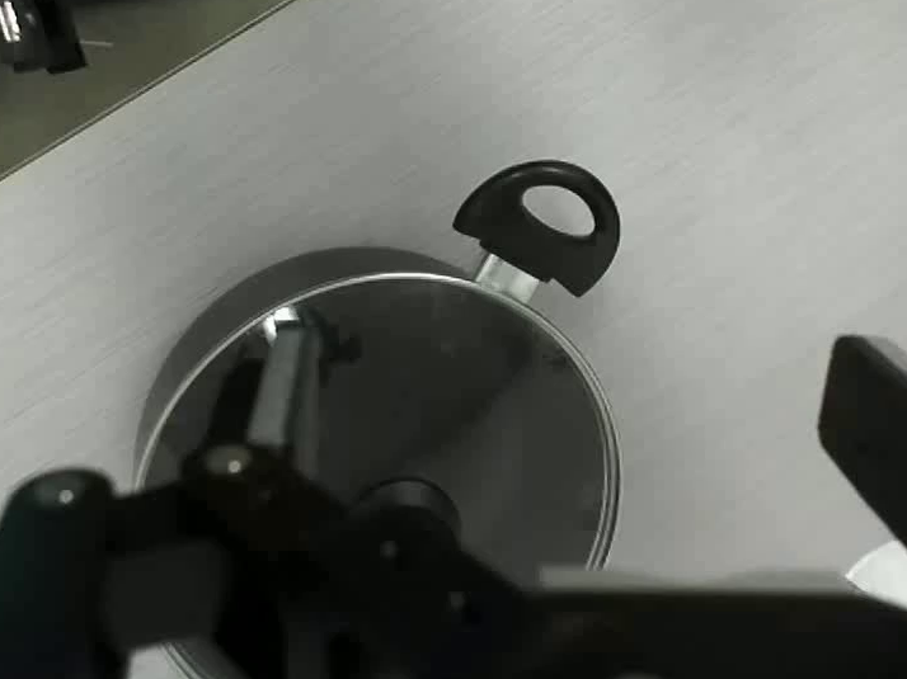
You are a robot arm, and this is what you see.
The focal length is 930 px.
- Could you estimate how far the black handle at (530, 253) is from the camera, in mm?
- about 444 millimeters
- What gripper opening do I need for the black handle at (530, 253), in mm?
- about 74 millimeters
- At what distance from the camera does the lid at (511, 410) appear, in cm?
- about 46.5 centimeters
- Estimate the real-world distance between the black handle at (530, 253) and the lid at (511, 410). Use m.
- about 0.081 meters
